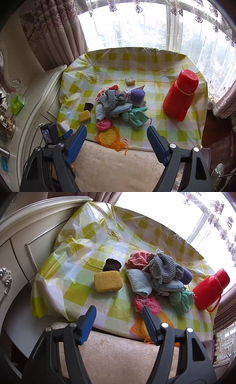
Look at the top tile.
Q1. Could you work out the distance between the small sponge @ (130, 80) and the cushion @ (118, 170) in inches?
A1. Approximately 18.9 inches

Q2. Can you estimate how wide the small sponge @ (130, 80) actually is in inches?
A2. Approximately 2.4 inches

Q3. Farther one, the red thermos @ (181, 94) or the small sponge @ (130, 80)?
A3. The small sponge

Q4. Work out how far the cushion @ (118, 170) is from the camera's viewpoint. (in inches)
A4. Approximately 9.6 inches

